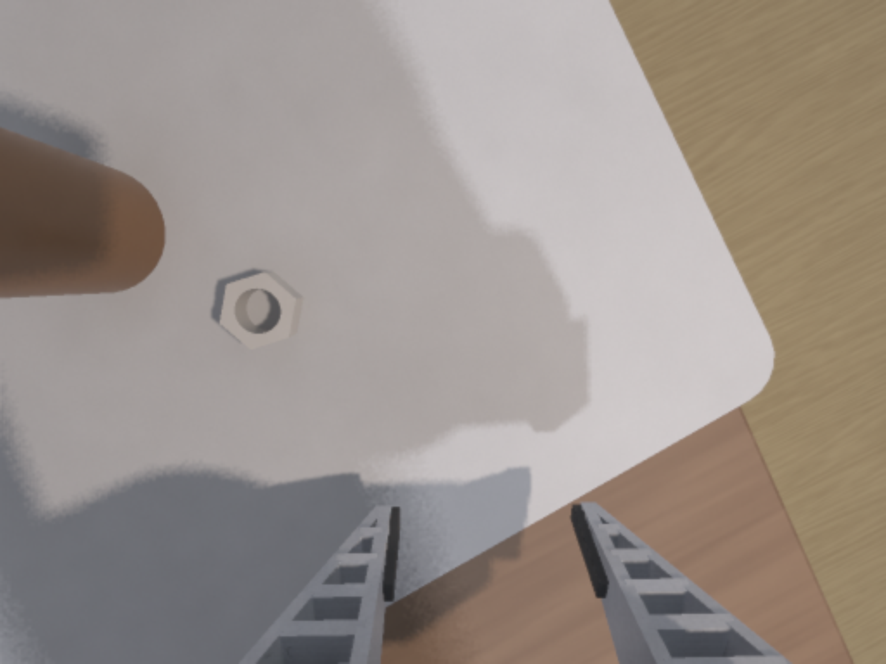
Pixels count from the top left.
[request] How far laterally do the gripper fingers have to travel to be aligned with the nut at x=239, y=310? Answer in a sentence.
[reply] The left/right gap between the gripper fingers and the nut at x=239, y=310 measures 0.069 m to the left.
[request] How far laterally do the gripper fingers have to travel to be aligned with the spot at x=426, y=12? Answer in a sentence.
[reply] The left/right gap between the gripper fingers and the spot at x=426, y=12 measures 0.016 m to the left.
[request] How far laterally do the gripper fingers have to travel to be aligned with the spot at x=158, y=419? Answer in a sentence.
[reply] The left/right gap between the gripper fingers and the spot at x=158, y=419 measures 0.097 m to the left.
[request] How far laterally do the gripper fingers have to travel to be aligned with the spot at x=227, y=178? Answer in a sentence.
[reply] The left/right gap between the gripper fingers and the spot at x=227, y=178 measures 0.073 m to the left.
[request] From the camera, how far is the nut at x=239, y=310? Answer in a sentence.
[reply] Measured from the camera, the nut at x=239, y=310 is 0.142 m away.
